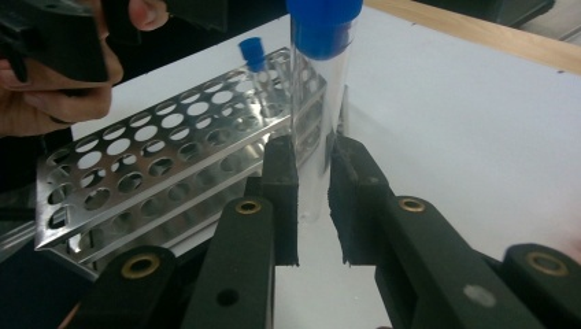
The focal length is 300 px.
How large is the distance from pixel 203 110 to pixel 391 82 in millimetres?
227

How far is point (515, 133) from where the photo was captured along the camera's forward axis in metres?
0.27

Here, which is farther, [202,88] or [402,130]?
[402,130]

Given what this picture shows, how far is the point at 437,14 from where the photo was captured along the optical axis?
0.49 meters

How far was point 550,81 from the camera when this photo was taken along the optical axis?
12.32 inches

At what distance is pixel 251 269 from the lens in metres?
0.05

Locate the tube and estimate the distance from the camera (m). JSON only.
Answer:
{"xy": [318, 103], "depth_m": 0.068}

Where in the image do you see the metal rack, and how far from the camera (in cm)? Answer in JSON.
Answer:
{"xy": [158, 170], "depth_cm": 21.5}

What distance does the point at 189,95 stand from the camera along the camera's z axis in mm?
270

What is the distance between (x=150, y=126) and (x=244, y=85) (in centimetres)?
8.8

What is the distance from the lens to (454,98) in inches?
12.59

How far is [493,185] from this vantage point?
0.24 m

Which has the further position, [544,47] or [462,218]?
[544,47]

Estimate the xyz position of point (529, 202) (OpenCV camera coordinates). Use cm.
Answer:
(18.4, 2.9, 22.7)

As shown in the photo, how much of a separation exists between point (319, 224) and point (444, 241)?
0.611 feet

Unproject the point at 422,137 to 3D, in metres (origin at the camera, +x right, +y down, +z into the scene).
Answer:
(0.129, -0.026, 0.289)

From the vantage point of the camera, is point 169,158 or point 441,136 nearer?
point 169,158

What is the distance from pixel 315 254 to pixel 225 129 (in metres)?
0.12

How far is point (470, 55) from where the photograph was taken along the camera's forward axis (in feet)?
1.21
